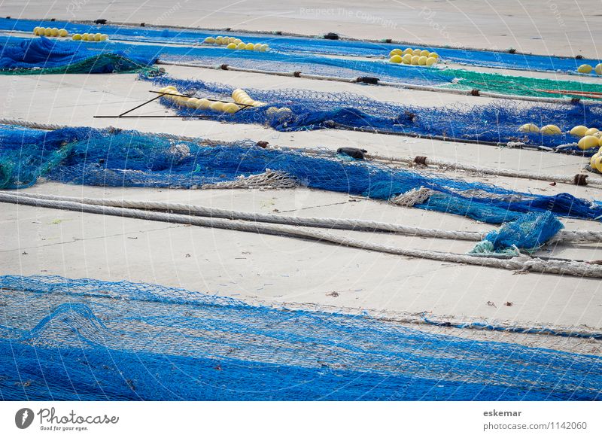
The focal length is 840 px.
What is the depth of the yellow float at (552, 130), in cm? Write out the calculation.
Opposite edges: (540, 130), (561, 130)
Actual size ≈ 22.2 cm
Size in the image = 561 − 540 = 21 px
Distance from the camera = focal length × actual size ÷ size in the image = 840 × 22.2 ÷ 21 = 888.0 cm
